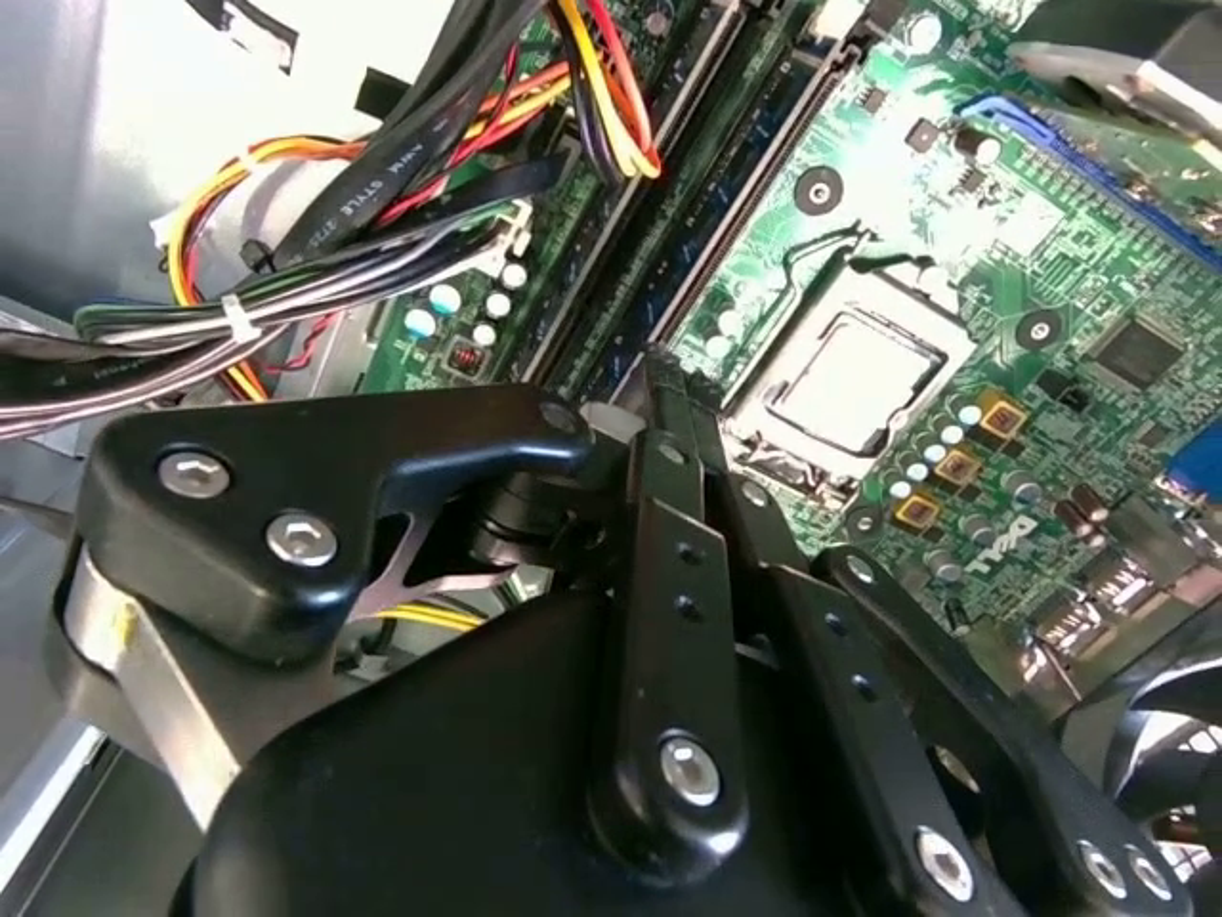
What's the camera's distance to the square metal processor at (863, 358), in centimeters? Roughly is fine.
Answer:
20 cm
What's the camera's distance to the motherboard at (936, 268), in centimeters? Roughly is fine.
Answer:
19 cm
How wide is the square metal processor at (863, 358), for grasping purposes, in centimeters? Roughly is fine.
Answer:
5 cm
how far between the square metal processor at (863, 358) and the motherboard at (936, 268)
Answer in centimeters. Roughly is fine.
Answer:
3 cm
